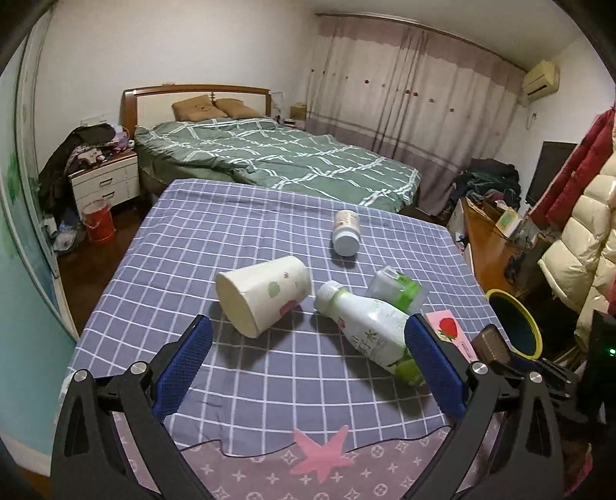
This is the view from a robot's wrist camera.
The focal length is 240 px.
- From the camera's viewpoint, would 'go right of the paper cup' be a good hint for finding the white-green bottle at x=370, y=331?
A) no B) yes
- B) yes
- Tapping the paper cup on its left side as the camera sees it: will that move the paper cup away from the white-green bottle at x=370, y=331?
A) yes B) no
- B) no
